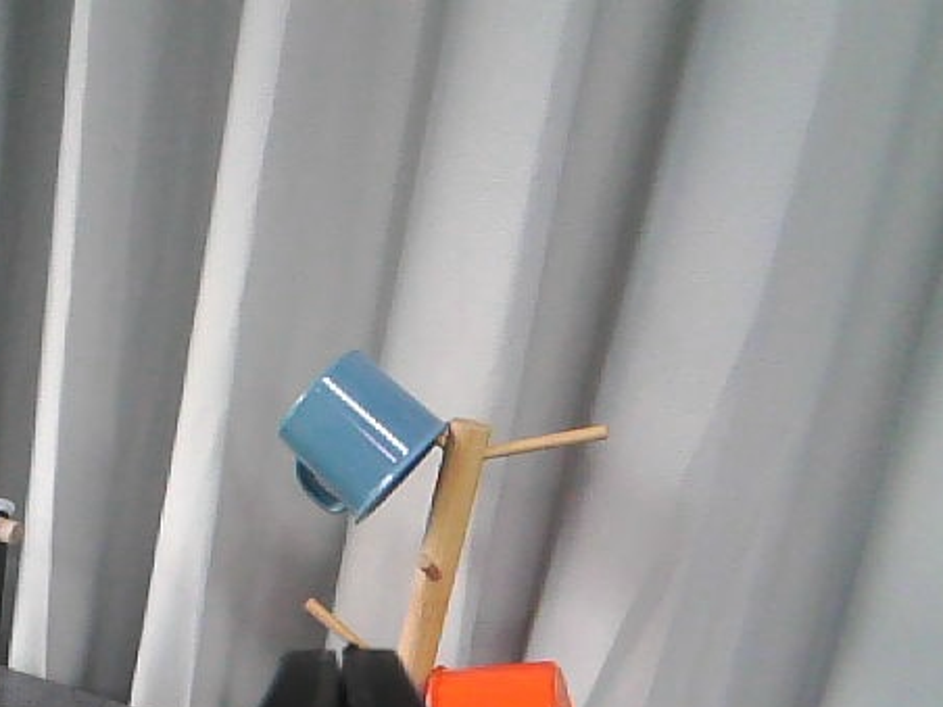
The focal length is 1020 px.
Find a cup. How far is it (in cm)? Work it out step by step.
Location: (357, 432)
Edge pixels: (307, 388), (399, 480)
Apparent size = √((399 − 307)² + (480 − 388)²) = 130 px
Physical size ≈ 7.0 cm
Depth = focal length × physical size ÷ apparent size = 1020 × 7.0 ÷ 130 = 54.9 cm
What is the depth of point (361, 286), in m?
0.677
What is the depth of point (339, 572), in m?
0.725
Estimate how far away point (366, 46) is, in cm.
63.2
